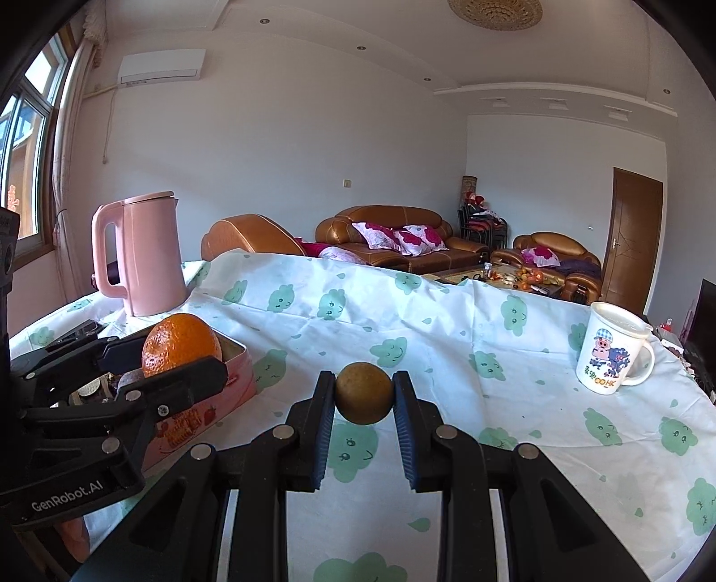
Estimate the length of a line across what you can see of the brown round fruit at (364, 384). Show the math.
Real size ~ 2.7 cm
Endpoints: (364, 362), (364, 425)
Size in pixels = 425 - 362 = 63 px
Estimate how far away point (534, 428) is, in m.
0.20
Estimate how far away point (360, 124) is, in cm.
268.4
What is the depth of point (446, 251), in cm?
303.2
